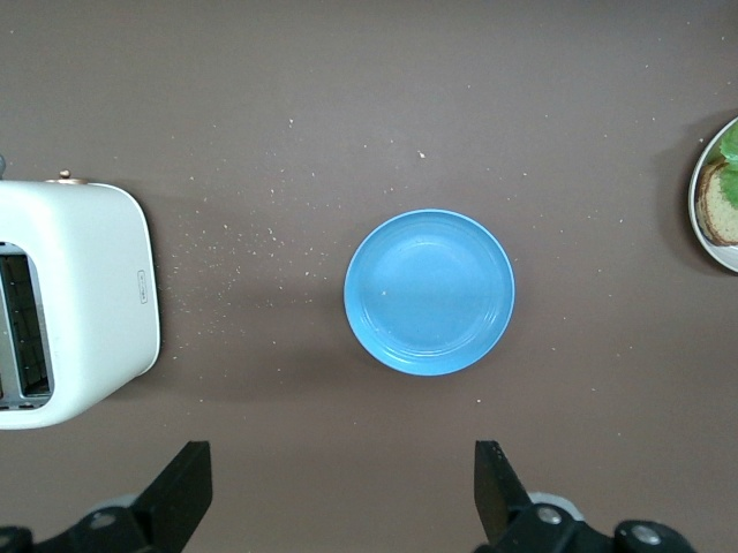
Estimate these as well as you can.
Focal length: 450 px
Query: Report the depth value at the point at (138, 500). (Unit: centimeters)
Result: 11.6
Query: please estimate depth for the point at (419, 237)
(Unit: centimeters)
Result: 52.3
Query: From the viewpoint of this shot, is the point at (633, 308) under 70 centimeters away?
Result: Yes.
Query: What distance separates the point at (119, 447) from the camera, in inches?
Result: 22.8
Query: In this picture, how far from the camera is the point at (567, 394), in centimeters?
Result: 56.8
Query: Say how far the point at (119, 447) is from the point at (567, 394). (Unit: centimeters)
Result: 58.5
